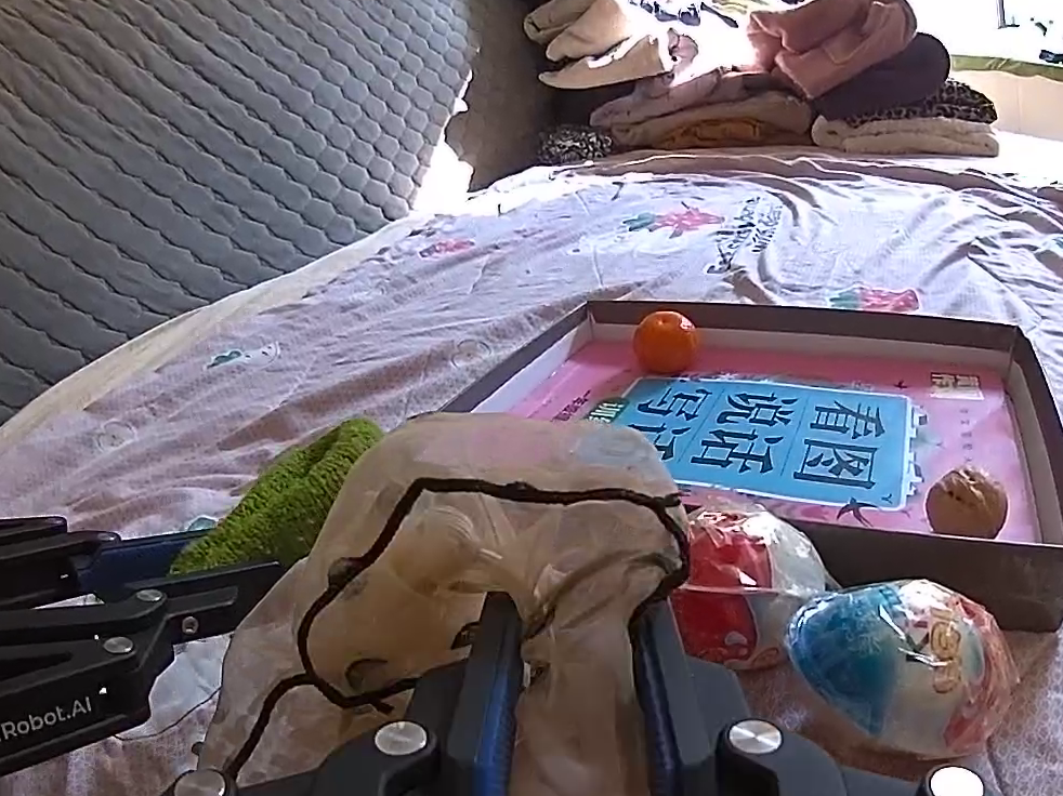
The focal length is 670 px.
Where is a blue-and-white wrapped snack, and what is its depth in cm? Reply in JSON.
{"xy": [902, 663], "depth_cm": 14.4}
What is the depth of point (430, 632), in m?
0.108
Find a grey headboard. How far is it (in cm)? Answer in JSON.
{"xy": [101, 158], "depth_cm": 61.3}
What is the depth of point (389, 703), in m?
0.108
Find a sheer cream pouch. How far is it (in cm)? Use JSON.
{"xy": [480, 539], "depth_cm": 10.6}
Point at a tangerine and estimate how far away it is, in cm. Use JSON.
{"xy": [666, 342], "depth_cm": 40.8}
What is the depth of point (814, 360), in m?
0.400
